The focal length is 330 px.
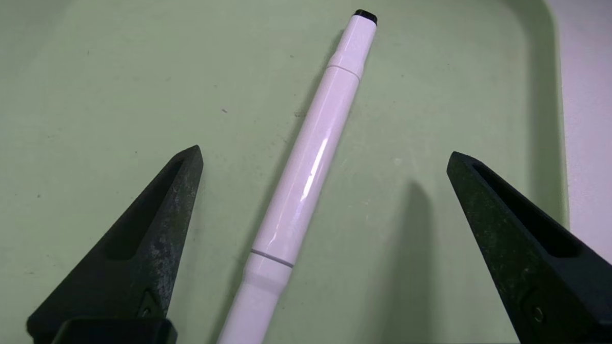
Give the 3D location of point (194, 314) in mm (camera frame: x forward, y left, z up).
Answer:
(114, 39, -49)

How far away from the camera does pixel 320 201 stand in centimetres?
13.3

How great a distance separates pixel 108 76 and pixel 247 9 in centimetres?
6.9

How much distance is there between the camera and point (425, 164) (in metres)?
0.144

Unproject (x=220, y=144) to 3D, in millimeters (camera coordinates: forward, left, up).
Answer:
(134, 35, 11)

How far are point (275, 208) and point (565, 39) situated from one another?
0.620 feet

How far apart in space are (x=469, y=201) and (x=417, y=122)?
0.175 feet

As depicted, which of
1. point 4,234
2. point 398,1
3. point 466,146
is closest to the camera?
point 4,234

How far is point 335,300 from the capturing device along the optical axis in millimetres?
122

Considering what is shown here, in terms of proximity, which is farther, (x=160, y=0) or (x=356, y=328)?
(x=160, y=0)

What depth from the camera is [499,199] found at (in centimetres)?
9.3

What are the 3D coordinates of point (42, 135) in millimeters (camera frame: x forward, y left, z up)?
(125, 102, 14)

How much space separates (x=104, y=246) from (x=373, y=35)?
0.131m

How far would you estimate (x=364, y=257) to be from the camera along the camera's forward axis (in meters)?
0.128

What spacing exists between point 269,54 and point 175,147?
60 mm

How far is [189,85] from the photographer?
0.140 meters

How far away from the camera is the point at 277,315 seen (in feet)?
0.385

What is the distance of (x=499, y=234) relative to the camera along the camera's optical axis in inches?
3.60

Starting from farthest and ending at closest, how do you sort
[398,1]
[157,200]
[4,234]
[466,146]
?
[398,1], [466,146], [4,234], [157,200]

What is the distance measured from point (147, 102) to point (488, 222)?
0.132m

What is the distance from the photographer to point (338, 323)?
0.119 m

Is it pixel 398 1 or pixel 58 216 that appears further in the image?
pixel 398 1
